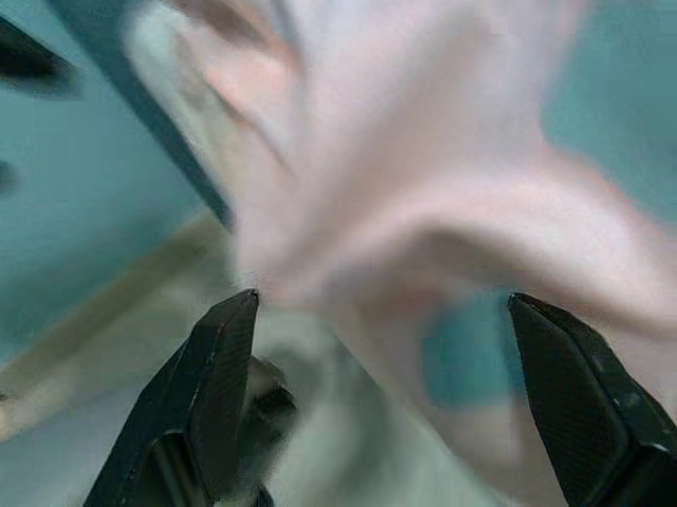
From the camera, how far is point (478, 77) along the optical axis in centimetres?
8.6

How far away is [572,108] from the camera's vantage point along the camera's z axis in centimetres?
9.0

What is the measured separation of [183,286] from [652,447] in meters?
0.819

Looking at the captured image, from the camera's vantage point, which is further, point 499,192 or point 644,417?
point 499,192

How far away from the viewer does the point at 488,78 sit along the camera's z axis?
0.087m

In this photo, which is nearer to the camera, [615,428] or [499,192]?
[615,428]

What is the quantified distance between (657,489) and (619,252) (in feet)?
0.146

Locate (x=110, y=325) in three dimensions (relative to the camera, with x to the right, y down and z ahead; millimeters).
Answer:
(-419, 142, 790)

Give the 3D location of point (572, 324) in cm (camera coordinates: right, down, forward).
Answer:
(4.8, 1.6, 8.8)

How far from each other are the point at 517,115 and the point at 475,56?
0.055 feet

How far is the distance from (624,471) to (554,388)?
2.1 centimetres

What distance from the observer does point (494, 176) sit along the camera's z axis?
94 mm

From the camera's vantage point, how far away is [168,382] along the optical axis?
7.4 cm

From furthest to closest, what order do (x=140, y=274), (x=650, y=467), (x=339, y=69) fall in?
(x=140, y=274) → (x=339, y=69) → (x=650, y=467)

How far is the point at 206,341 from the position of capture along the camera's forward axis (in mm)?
83

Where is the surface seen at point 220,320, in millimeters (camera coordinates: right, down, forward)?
(-24, 15, 89)

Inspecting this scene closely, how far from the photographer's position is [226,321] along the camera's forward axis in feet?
0.288

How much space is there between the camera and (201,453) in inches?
2.92

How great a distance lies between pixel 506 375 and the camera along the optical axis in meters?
0.116

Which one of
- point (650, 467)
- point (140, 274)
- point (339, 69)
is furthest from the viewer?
point (140, 274)

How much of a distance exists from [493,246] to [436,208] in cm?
1.5

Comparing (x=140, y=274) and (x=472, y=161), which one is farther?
(x=140, y=274)

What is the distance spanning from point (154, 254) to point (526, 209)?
776 mm
